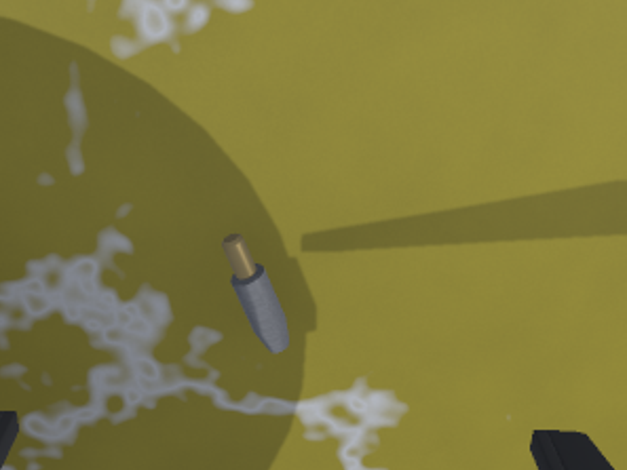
**what is distance between the plug at (256, 296) and the surface at (243, 220)
Measure in meters. Digits only.**
0.019

**Guess how far the plug at (256, 296) is from the lens. Measure in meters. Digits only.**
0.171

**In this picture, how far from the camera is the surface at (243, 220) (meters)? Digits only.**
0.171

**What is the distance between the camera and the surface at (245, 399) (meters)? Digits only.**
0.197

